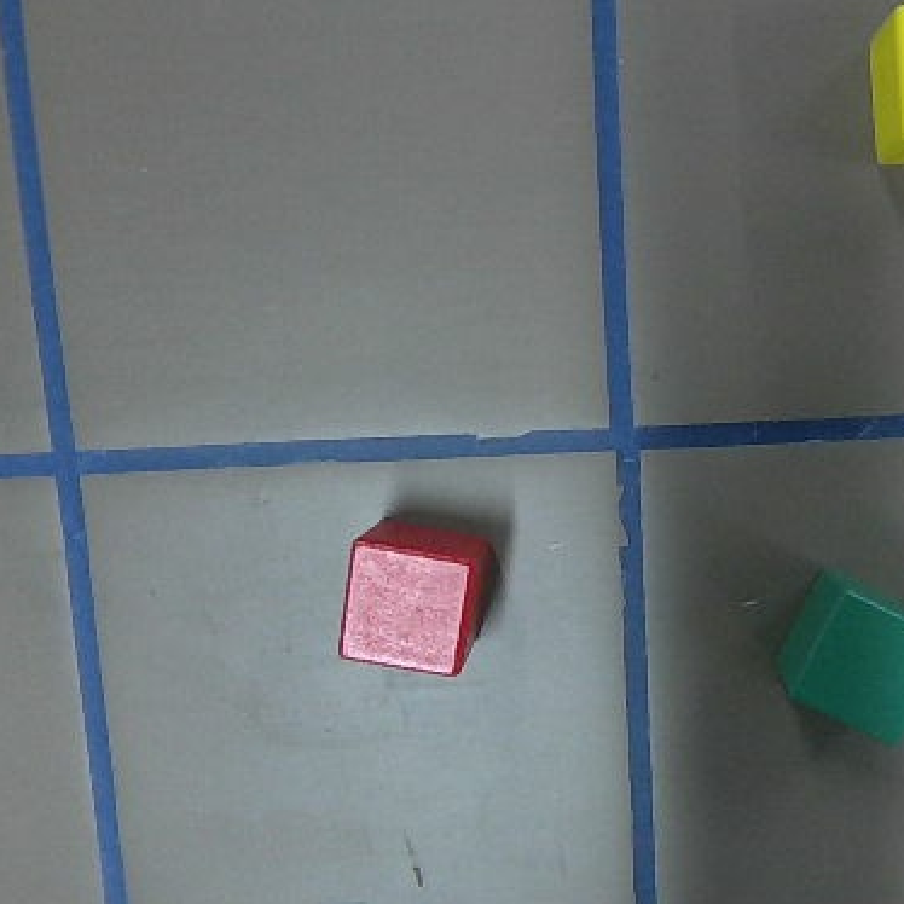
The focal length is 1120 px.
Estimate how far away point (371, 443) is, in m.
0.475
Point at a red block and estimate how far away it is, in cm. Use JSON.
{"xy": [414, 598], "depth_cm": 43.3}
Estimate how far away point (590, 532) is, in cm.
48.1
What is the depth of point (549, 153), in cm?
45.6
